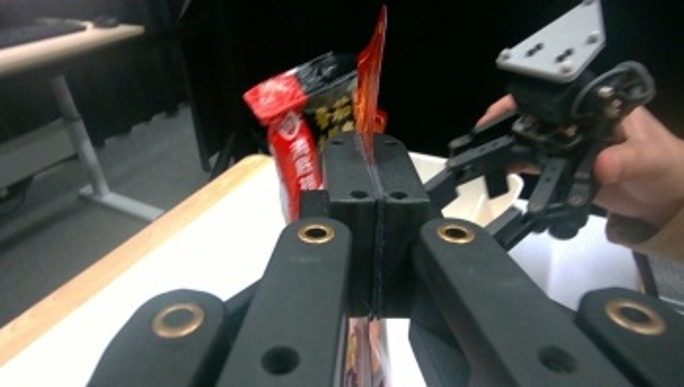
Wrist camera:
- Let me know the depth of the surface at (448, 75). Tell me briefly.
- It's about 1.053 meters away.
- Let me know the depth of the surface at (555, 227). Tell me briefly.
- It's about 0.263 meters away.
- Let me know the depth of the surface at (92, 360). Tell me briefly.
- It's about 0.389 meters away.
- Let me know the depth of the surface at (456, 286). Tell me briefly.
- It's about 0.065 meters away.
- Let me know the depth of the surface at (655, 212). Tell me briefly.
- It's about 0.288 meters away.
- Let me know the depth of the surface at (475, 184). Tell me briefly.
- It's about 0.476 meters away.
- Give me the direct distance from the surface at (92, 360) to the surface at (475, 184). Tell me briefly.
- approx 0.423 meters
